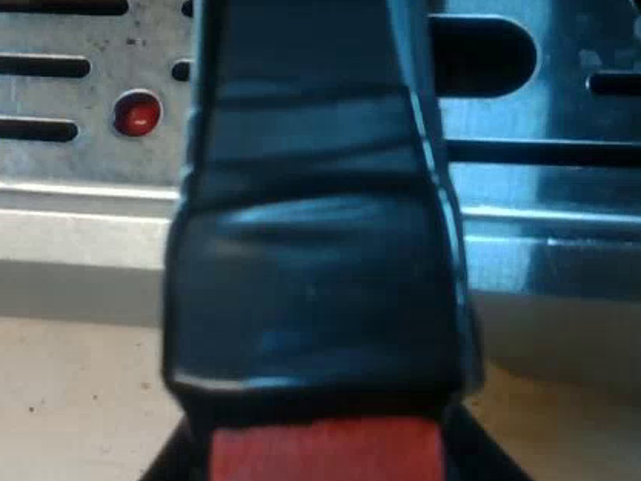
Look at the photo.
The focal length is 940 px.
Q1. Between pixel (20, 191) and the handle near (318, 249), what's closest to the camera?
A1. the handle near (318, 249)

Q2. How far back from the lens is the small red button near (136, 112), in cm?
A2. 20.4 cm

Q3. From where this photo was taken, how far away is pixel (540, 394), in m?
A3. 0.229 m

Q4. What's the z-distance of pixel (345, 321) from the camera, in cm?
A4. 8.4 cm

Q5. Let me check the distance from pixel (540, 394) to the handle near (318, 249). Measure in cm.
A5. 15.6 cm

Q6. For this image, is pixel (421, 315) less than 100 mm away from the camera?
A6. yes

